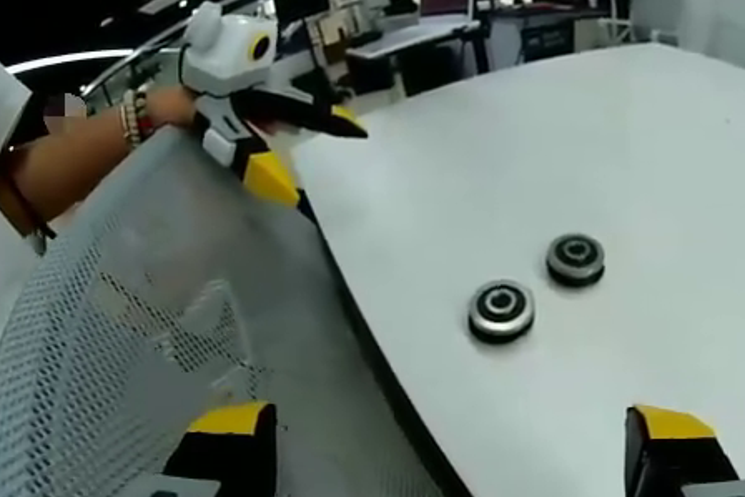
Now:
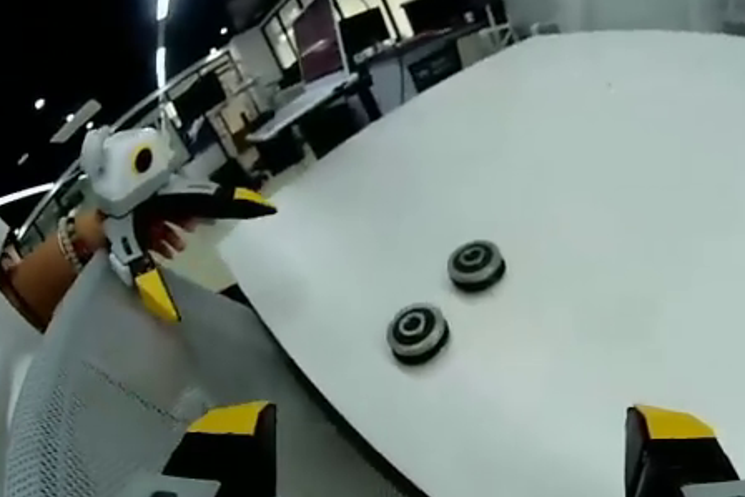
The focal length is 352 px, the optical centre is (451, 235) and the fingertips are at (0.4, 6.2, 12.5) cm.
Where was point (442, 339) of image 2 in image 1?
[527, 325]
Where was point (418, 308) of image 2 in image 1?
[509, 285]
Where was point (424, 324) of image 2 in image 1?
[514, 306]
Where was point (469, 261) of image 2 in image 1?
[572, 254]
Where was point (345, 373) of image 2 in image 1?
[409, 329]
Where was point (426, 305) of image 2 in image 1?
[518, 285]
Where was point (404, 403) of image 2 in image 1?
[469, 381]
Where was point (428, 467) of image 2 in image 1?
[475, 457]
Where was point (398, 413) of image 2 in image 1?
[459, 389]
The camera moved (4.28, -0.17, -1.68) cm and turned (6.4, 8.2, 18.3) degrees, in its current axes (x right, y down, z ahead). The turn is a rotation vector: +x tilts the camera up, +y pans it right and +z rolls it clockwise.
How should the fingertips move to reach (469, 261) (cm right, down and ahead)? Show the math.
Match in image 1: (572, 254)
Lens distortion: too large to triangulate
Estimated depth: about 26.1 cm
Right of the camera = (x - centre x) * depth / focal length = (469 - 451) * 26.1 / 352 = 1.3 cm
Down from the camera = (y - centre y) * depth / focal length = (261 - 235) * 26.1 / 352 = 1.9 cm
From the fingertips = (right, down, depth) - fingertips = (1.3, 1.9, 26.1) - (0.4, 6.2, 12.5) = (0.9, -4.3, 13.6) cm
Would closing now pinch that exact spot? no
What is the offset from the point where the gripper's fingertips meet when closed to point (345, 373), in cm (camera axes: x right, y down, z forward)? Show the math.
Match in image 1: (409, 329)
Lens distortion: too large to triangulate
Estimated depth: about 23.7 cm
Right of the camera: about -7.9 cm
Down from the camera: about 10.1 cm
From the fingertips = (right, down, depth) - fingertips = (-7.9, 10.1, 23.7) - (0.4, 6.2, 12.5) = (-8.3, 3.9, 11.2) cm
Would closing now pinch that exact spot? no
